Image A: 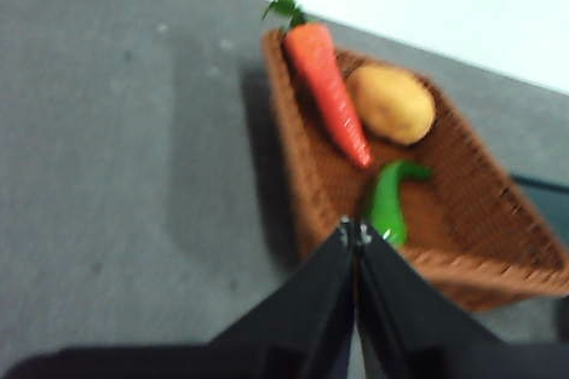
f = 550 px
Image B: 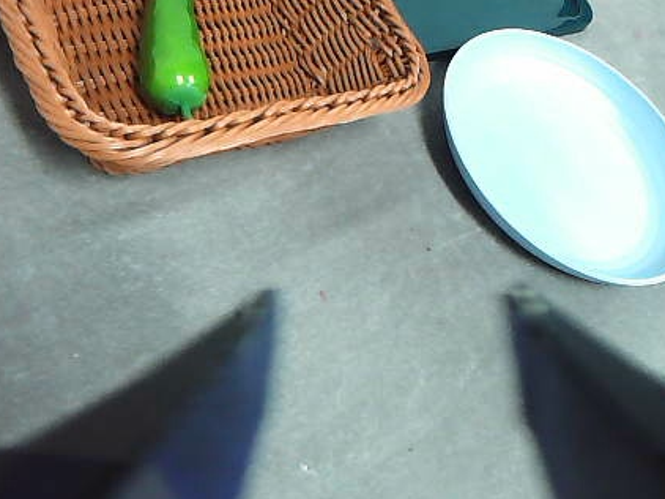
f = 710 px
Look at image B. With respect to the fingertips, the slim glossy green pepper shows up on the left side of the frame.
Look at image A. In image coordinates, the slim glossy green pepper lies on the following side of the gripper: right.
